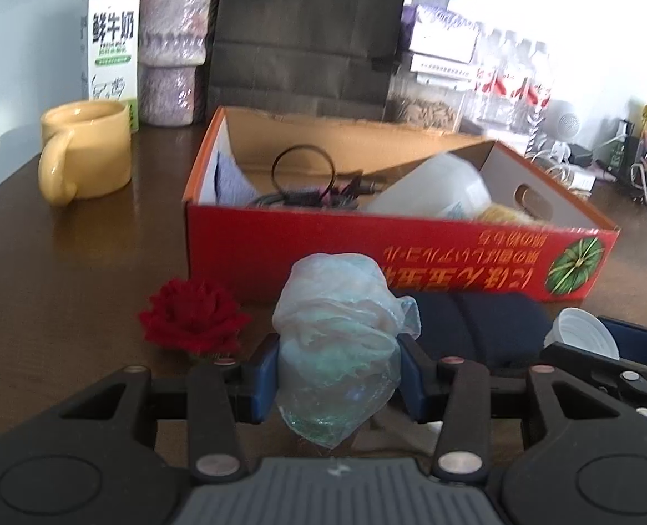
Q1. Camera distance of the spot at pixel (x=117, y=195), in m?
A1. 0.363 m

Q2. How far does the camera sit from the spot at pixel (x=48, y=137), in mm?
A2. 305 mm

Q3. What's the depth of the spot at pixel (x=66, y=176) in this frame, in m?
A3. 0.320 m

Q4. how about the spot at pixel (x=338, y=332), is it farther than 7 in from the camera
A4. no

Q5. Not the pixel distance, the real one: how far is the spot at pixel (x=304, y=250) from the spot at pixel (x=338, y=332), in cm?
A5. 11.5 cm

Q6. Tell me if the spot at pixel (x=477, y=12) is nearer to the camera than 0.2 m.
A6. no

